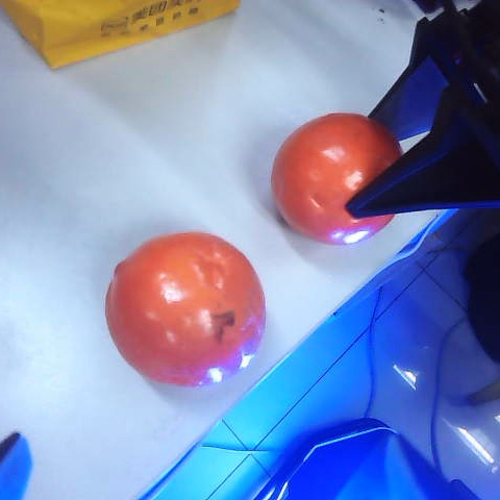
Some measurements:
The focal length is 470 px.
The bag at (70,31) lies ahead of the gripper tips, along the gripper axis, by 26.0 centimetres.
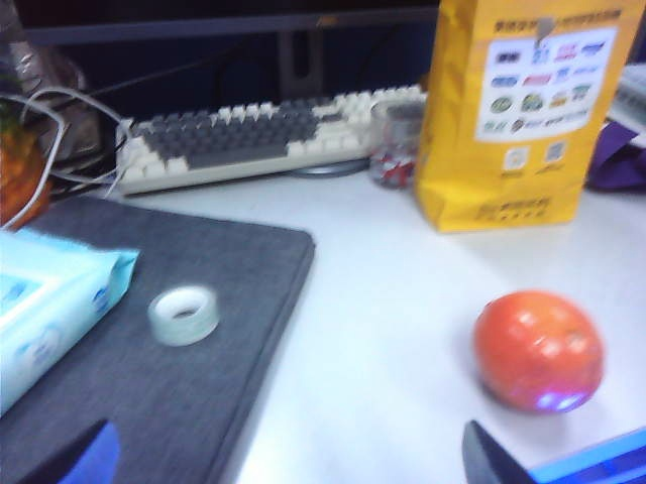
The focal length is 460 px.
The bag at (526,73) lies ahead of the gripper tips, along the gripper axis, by 33.1 centimetres.
